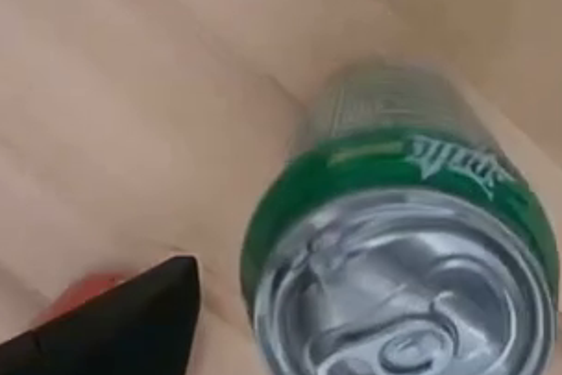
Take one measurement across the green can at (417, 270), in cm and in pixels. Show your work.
Actual span ≈ 5.6 cm
Opposite edges: (269, 190), (552, 342)
Apparent span = √((552 − 269)² + (342 − 190)²) = 321 px
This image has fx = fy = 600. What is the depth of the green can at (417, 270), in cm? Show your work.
Depth = focal length × actual span ÷ apparent span = 600 × 5.6 ÷ 321 = 10.5 cm
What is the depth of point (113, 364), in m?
0.08
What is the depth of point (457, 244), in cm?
9.5
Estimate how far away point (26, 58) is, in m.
0.22
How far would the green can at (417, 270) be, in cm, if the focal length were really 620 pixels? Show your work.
Depth = focal length × actual span ÷ apparent span = 620 × 5.6 ÷ 321 = 10.8 cm
